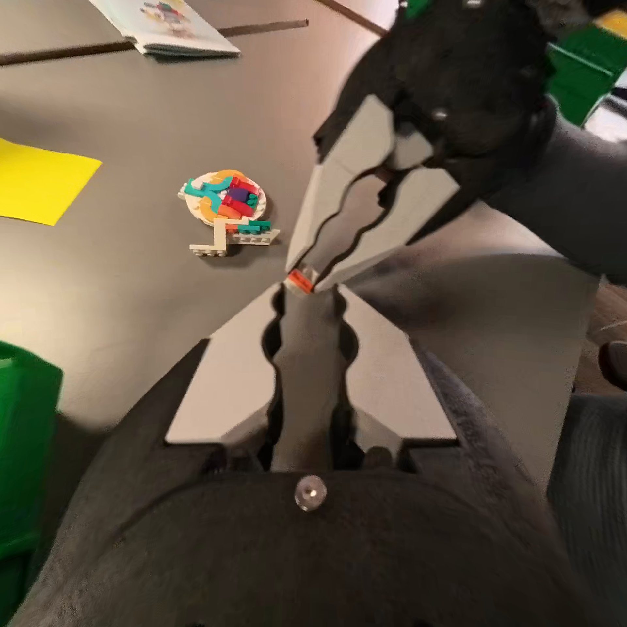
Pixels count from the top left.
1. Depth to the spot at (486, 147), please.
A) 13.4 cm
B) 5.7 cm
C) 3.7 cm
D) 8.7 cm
A
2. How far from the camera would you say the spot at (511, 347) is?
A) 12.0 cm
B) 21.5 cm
B
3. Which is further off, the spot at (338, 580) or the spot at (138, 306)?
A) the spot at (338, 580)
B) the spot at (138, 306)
B
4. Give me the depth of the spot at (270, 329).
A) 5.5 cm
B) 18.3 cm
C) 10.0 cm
C
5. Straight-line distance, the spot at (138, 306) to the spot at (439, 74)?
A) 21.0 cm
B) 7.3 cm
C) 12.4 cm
A
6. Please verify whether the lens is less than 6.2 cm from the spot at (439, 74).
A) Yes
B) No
B
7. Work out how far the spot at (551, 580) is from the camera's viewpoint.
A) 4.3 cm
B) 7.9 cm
A
